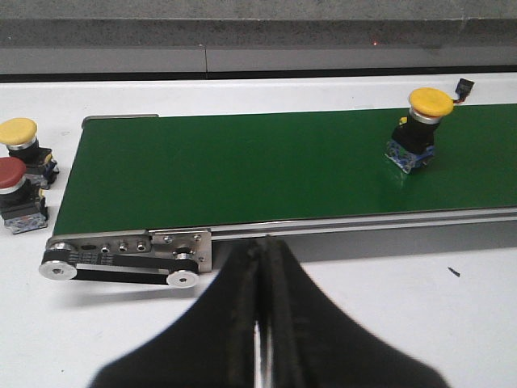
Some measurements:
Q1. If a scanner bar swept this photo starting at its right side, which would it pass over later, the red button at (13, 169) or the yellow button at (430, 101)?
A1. the red button

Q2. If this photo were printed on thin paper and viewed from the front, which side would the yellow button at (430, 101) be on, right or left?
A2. right

